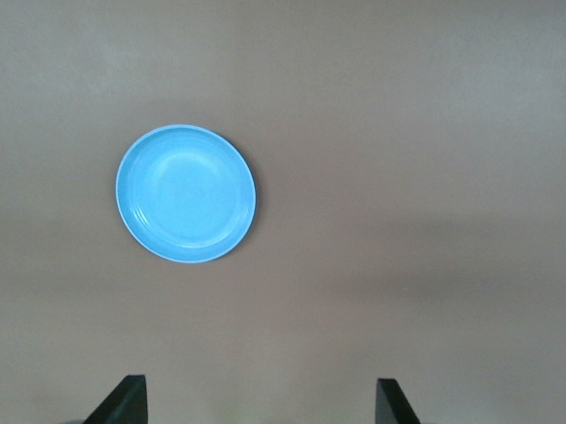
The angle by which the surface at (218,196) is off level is 3°.
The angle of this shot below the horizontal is 78°.
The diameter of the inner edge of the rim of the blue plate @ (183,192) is 7.4 in.
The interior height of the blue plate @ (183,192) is 0.6 in.
